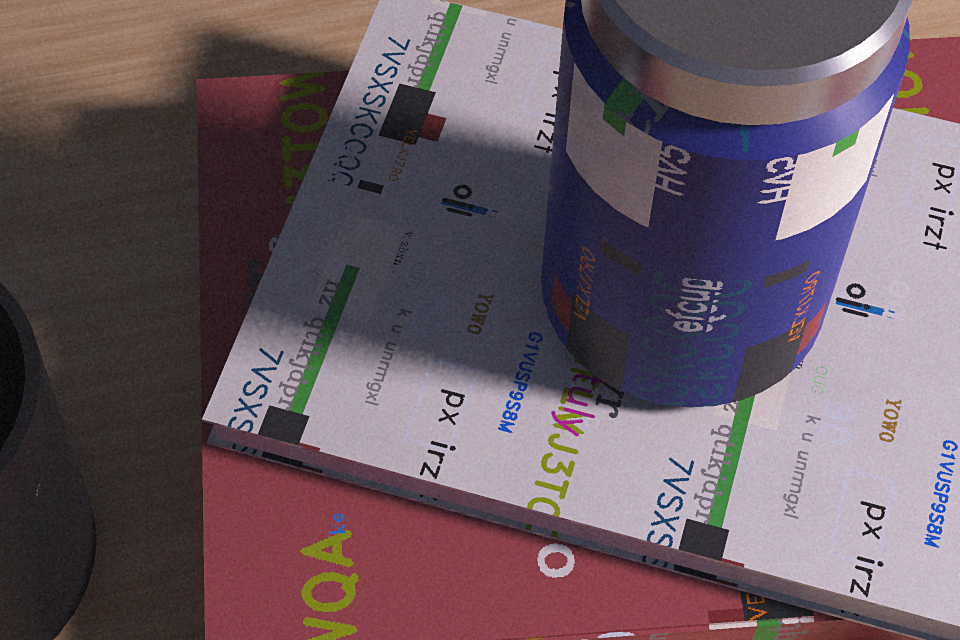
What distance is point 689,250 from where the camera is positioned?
1.239 ft

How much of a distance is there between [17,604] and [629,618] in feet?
0.433

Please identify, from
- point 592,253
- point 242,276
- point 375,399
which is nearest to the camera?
point 592,253

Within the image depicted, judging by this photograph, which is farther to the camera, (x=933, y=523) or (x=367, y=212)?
(x=367, y=212)

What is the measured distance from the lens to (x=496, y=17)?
495mm

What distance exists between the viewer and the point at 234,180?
18.93 inches

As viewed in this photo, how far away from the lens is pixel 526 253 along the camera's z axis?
1.500ft

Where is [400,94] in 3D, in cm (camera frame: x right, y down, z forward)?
(-2.0, -5.6, 48.1)

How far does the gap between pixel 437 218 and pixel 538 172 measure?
2.8 centimetres

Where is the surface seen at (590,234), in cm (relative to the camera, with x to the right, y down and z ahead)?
(2.2, -1.7, 39.3)

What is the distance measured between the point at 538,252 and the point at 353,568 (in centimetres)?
8.7

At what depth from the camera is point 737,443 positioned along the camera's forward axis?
0.432 m

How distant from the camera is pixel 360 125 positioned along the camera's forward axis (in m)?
0.476

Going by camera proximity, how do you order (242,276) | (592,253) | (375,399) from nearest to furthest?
(592,253) < (375,399) < (242,276)

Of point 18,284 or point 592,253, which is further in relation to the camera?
point 18,284

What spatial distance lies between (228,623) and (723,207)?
0.470ft

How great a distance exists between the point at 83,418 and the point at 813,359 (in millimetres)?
176

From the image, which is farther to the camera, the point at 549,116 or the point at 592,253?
the point at 549,116

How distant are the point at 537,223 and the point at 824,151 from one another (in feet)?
0.388

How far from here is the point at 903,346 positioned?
1.462ft

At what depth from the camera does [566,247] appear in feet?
1.339

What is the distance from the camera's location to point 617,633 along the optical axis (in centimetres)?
42.1

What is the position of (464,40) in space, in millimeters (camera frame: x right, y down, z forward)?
(-4, -71, 491)
